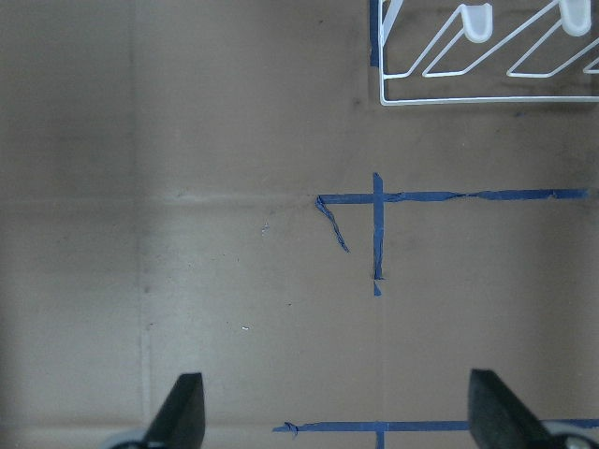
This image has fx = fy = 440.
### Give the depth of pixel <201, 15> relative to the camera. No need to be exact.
Roughly 450 millimeters from the viewpoint.

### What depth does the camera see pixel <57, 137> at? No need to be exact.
About 456 millimeters from the camera.

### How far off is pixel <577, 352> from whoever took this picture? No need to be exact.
Close to 450 millimeters.

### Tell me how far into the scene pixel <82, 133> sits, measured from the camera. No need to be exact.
That's 455 millimeters.

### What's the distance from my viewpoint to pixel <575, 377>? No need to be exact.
Approximately 451 millimeters.

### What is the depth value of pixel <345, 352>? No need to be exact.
Maybe 456 millimeters.

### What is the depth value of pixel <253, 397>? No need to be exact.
460 millimeters from the camera.

